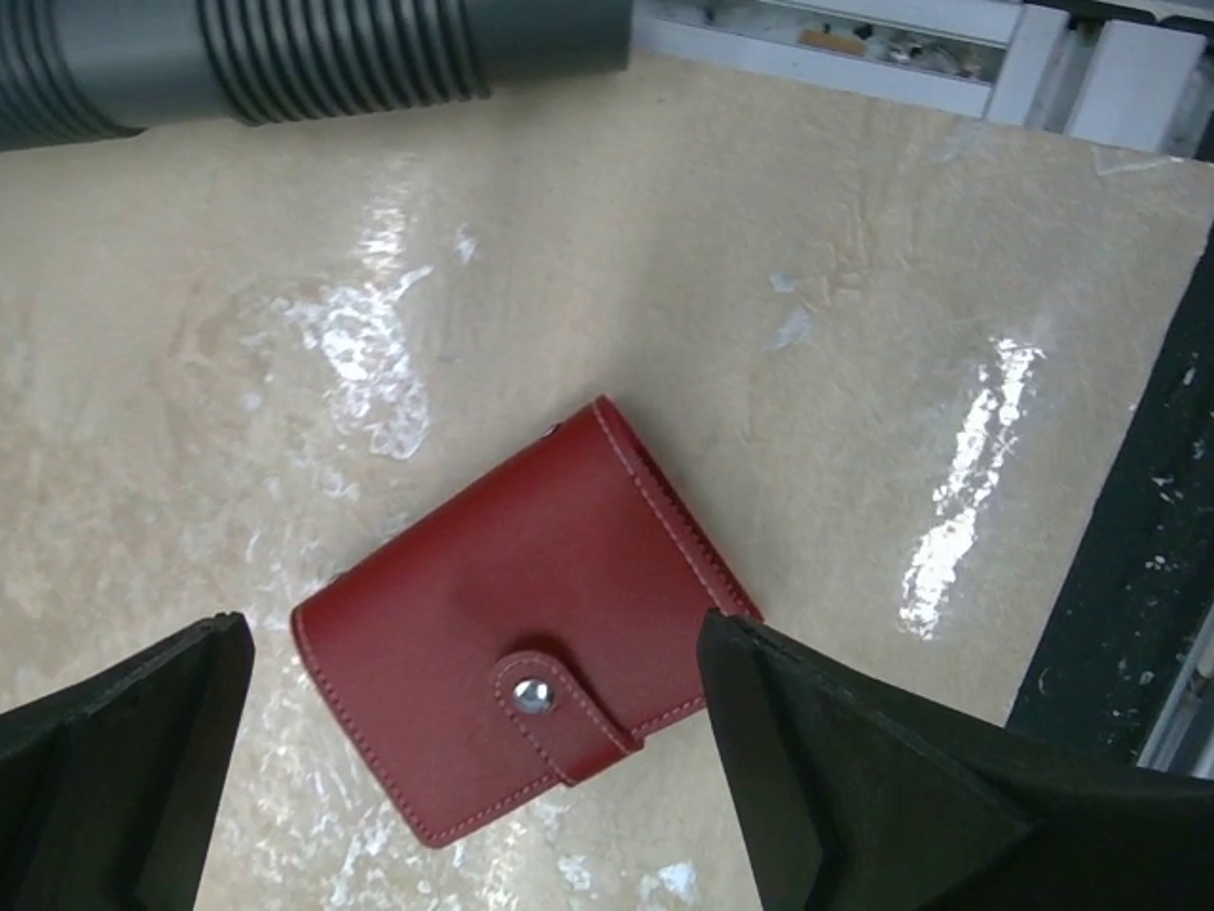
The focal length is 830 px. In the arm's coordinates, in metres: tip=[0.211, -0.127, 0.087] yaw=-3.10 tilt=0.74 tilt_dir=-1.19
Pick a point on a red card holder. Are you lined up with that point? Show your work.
Red card holder: at (496, 646)
Going straight down, the gripper lands at: (542, 599)
Error right in the image ≈ -0.013 m
Error up in the image ≈ -0.013 m
Image right, in the arm's axes = (cos(yaw), sin(yaw)) = (cos(-3.10), sin(-3.10)) = (-0.999, -0.042)
Image up, in the arm's axes = (-sin(yaw), cos(yaw)) = (0.042, -0.999)
Move = error right · image right + error up · image up = -0.013 · (-0.999, -0.042) + (-0.013) · (0.042, -0.999) = (0.012, 0.014) m
Goal = tip + move = (0.211, -0.127) + (0.012, 0.014) = (0.223, -0.113) m
Distance to move = √(0.012² + 0.014²) = 0.018 m
Lined up (within 0.02 m)? 0.018 < 0.02, so yes
